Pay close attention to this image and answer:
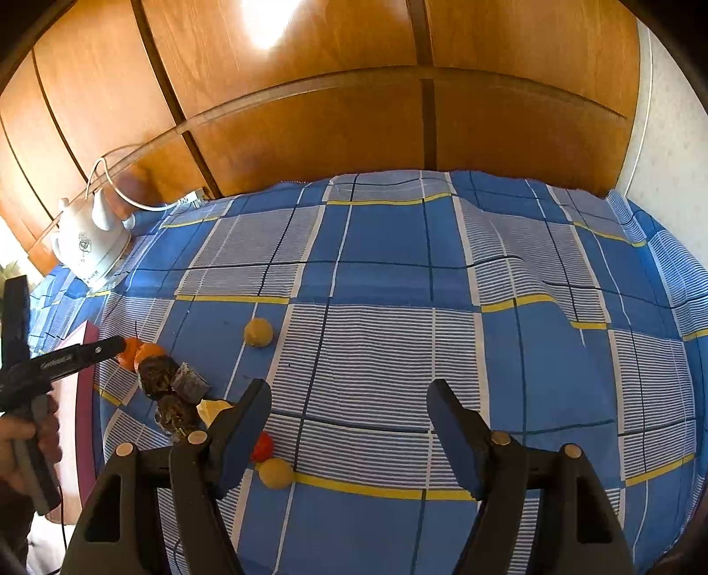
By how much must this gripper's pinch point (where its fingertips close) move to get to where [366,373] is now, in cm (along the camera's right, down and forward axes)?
(1.3, 1.4, 8.0)

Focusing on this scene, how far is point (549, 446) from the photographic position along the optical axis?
13.7 cm

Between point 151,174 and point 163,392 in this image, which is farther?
point 151,174

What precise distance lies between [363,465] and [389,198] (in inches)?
11.91

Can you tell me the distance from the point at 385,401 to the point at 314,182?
1.106 ft

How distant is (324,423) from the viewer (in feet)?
0.63

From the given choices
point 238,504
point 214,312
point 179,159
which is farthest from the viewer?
point 179,159

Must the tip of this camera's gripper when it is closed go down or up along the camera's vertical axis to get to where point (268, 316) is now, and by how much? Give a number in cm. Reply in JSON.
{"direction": "up", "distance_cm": 2.8}

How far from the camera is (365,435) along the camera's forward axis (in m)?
0.18

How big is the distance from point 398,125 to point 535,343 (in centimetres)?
32.9

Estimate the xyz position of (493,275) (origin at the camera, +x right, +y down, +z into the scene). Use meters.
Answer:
(0.134, -0.031, 0.225)

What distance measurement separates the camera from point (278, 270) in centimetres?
28.8

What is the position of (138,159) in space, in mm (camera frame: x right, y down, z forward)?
(-423, -301, 362)

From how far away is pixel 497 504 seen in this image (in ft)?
0.15

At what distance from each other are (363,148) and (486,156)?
0.631ft

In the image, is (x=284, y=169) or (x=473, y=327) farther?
(x=284, y=169)

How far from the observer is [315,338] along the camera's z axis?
23.4 centimetres

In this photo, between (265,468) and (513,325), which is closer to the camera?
(265,468)

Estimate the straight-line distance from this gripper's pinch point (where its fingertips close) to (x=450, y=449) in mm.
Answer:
61

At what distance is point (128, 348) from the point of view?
22.5cm

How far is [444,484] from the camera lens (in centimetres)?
14.6

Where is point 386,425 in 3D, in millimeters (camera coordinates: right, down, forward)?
(27, 84, 182)

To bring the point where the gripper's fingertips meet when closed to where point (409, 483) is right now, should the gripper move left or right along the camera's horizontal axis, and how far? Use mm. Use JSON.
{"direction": "right", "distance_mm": 41}

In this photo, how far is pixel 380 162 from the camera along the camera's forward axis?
0.37 meters

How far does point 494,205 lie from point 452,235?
0.335ft

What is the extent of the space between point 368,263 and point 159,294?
283 mm

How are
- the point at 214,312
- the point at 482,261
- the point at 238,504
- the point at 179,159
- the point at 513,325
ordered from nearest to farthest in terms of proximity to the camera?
the point at 238,504 < the point at 513,325 < the point at 482,261 < the point at 214,312 < the point at 179,159
